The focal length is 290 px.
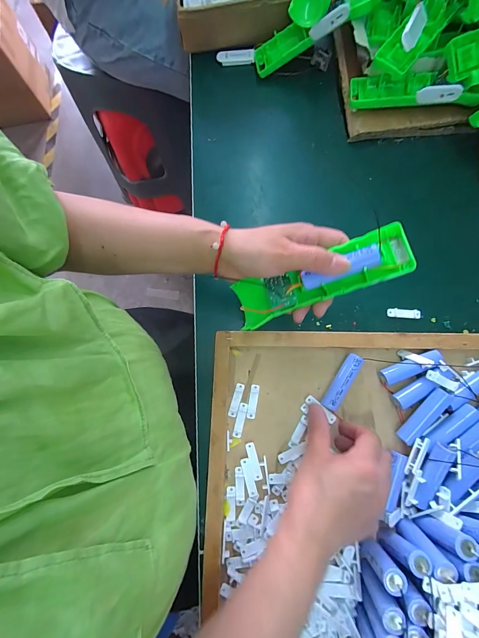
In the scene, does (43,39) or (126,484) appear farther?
(43,39)

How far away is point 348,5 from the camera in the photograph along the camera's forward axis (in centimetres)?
36.3

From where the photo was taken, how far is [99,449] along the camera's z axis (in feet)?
0.61

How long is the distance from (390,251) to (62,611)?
1.047 ft

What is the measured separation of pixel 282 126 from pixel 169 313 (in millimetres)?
345

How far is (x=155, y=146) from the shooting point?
0.85 meters

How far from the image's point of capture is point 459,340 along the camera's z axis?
0.32 meters

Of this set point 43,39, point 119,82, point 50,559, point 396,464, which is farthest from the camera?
point 43,39

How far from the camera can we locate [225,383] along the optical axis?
32.5 centimetres

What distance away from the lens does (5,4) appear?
1299 mm

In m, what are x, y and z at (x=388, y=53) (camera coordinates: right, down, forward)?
(0.185, -0.329, 0.357)

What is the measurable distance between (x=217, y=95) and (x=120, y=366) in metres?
0.42

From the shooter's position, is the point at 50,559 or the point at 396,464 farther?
the point at 396,464

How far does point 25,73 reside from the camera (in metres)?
1.35

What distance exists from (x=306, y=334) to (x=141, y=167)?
2.879 ft

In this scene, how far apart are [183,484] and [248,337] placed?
0.522ft

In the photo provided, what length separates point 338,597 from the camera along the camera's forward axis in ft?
0.87

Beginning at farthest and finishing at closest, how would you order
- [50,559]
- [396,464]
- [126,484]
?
[396,464] → [126,484] → [50,559]

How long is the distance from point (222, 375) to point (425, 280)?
0.900 feet

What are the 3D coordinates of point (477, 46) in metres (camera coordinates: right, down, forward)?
(0.283, -0.324, 0.342)

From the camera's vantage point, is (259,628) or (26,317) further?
(259,628)

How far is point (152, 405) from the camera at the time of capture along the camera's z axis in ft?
0.76

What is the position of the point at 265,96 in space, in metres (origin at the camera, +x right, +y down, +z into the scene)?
(0.038, -0.329, 0.426)
